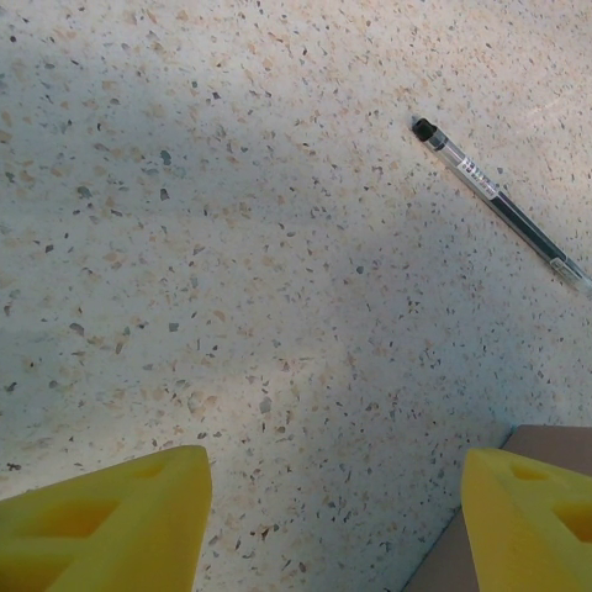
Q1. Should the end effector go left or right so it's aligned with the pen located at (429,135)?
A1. From what I can see, right.

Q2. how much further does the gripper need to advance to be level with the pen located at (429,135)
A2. That'd be 6.0 inches.

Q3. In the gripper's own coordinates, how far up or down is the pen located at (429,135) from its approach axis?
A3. Go 1.6 inches up.

